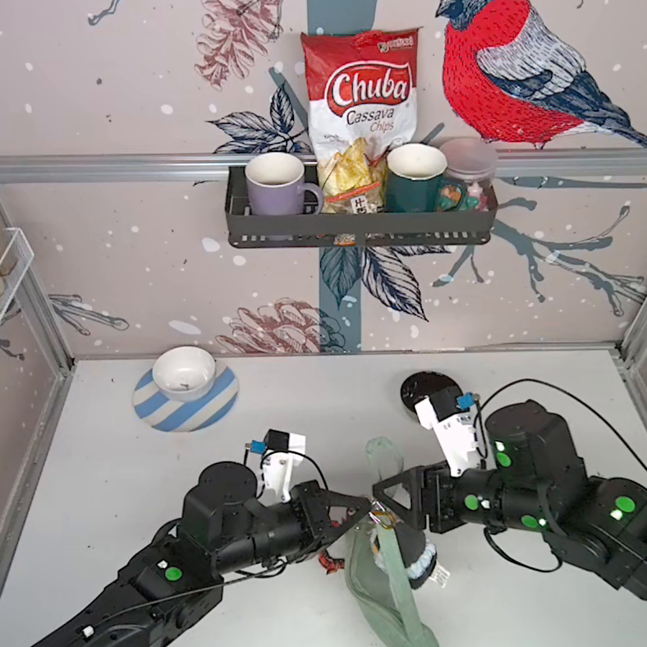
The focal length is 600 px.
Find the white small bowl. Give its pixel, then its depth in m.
(185, 373), 1.162 m
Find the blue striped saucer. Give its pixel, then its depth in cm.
(162, 413), 113.5 cm
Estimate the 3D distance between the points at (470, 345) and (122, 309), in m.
0.724
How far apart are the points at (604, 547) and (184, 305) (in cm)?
91.8
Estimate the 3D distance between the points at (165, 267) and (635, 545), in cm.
92.4
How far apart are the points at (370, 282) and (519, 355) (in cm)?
36.7
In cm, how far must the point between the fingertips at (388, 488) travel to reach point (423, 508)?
9.3
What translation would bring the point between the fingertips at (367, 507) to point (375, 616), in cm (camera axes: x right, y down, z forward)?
1.3, 14.1, 3.1
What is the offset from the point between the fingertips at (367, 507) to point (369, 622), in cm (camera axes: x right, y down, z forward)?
0.7, 15.9, 5.8
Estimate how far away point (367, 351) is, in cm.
127.2
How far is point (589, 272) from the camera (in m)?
1.173
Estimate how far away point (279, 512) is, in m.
0.644
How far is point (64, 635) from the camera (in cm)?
49.5
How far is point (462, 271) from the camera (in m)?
1.170
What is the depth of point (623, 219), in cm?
107.6
